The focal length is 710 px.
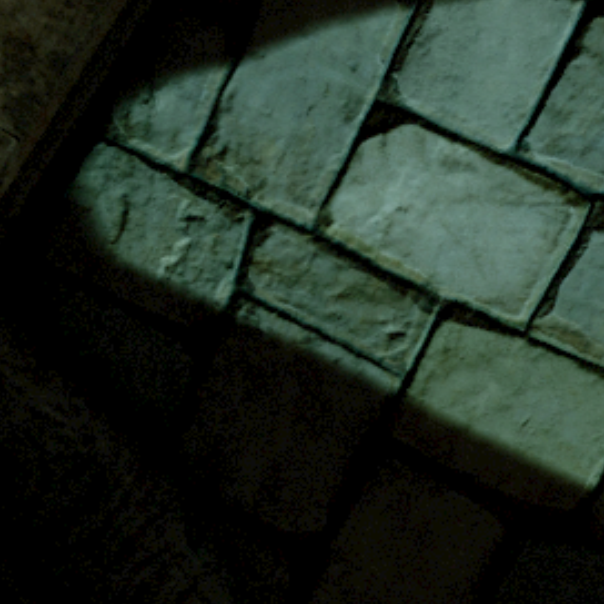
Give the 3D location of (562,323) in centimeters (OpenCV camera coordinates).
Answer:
(65, 5, 169)

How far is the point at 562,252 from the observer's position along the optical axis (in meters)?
1.66

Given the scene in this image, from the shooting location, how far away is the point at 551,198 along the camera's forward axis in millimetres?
1635

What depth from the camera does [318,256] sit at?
177 cm

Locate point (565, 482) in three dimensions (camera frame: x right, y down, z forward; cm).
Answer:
(66, 45, 175)

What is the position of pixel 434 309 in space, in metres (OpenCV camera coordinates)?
(0.34, 0.02, 1.75)

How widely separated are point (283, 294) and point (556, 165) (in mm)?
741

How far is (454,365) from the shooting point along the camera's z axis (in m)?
1.75

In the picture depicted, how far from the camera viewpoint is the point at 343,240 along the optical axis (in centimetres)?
175

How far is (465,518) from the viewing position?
1.81 metres

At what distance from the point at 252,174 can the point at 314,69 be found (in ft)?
0.98

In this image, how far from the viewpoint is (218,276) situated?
183cm

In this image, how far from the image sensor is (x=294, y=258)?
178 centimetres

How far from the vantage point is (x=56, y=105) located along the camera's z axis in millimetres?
1722

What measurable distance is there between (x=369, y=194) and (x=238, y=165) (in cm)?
34

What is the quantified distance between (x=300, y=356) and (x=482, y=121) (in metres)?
0.74

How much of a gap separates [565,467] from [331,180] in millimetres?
917

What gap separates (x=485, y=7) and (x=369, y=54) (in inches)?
11.7
